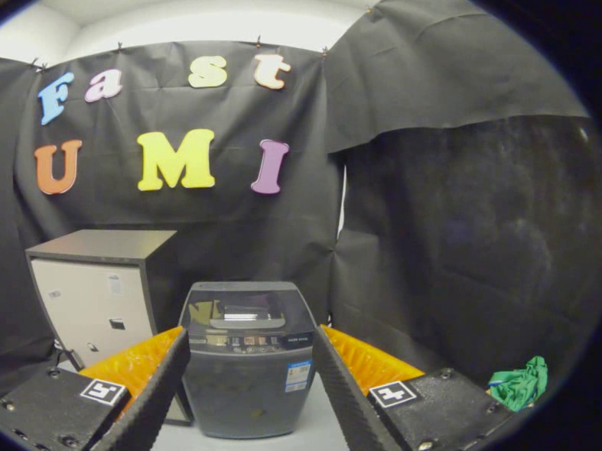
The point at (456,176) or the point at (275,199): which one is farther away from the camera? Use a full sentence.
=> Between the point at (456,176) and the point at (275,199), the greater distance from the camera belongs to the point at (275,199).
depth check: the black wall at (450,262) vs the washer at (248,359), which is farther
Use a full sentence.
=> Measured from the camera, the farther of the black wall at (450,262) and the washer at (248,359) is the black wall.
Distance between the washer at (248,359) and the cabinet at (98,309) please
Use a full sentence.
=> Going straight from the washer at (248,359) to the cabinet at (98,309) covers 390 mm.
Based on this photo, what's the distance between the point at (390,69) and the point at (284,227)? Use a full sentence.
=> The direct distance between the point at (390,69) and the point at (284,227) works out to 926 mm.
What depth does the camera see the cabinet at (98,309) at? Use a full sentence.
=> The cabinet at (98,309) has a depth from the camera of 399 mm.
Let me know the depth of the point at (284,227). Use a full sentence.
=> Looking through the camera, the point at (284,227) is about 1186 mm away.
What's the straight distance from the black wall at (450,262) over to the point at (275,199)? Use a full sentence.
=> The distance separating the black wall at (450,262) and the point at (275,199) is roughly 819 mm.
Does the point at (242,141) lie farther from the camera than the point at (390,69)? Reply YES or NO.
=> YES
